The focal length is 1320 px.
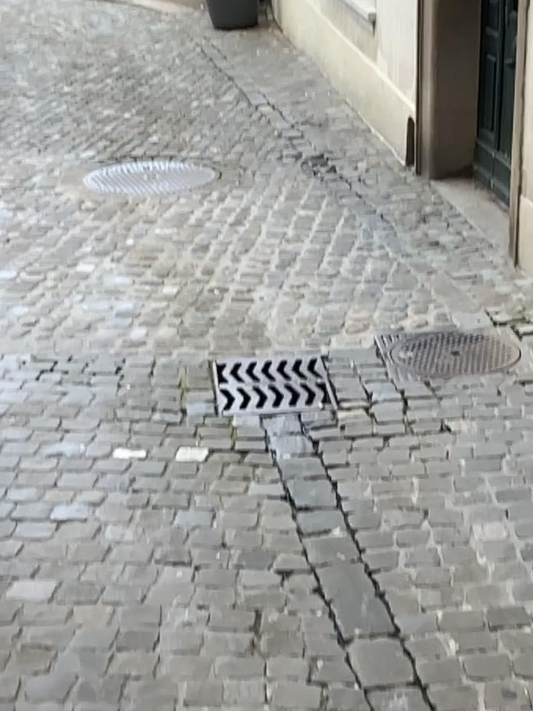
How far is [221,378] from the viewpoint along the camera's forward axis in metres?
4.44

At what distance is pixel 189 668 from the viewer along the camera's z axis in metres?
2.74

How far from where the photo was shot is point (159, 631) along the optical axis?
2.89 metres

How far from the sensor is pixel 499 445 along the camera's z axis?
377 cm

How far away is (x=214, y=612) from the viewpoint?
2.97m

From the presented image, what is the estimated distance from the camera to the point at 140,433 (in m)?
4.01
